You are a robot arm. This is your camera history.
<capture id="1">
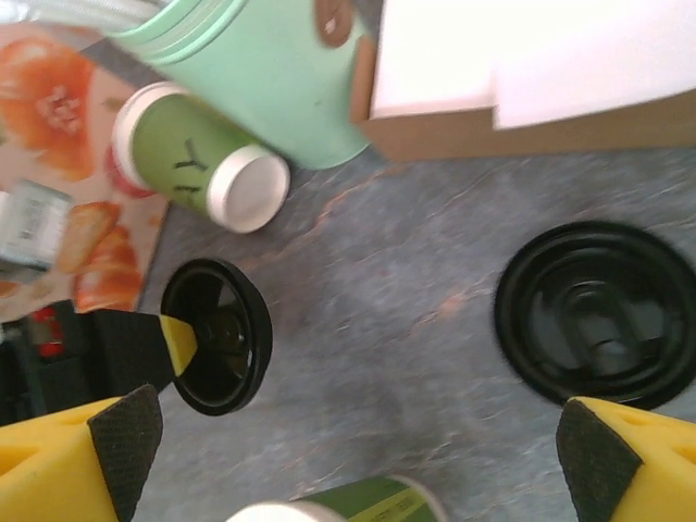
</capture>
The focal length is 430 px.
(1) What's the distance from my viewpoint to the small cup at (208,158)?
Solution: 28.0 cm
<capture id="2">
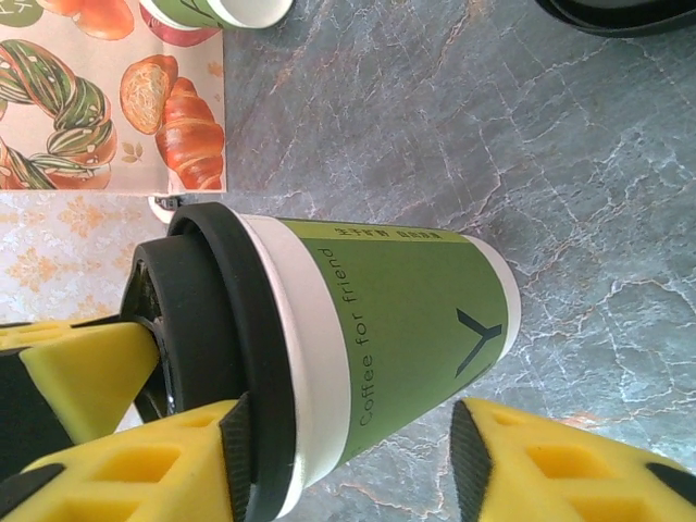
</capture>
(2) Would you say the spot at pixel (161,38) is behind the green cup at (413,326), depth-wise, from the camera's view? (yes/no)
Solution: yes
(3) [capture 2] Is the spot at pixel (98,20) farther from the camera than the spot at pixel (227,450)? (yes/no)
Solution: yes
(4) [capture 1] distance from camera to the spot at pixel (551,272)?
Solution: 22.2 cm
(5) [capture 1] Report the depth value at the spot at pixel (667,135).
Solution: 20.3 cm
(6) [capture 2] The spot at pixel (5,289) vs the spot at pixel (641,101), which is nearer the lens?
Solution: the spot at pixel (641,101)
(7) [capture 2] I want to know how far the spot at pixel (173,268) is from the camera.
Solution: 9.9 cm
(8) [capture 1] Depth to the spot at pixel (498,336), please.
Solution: 21.3 cm
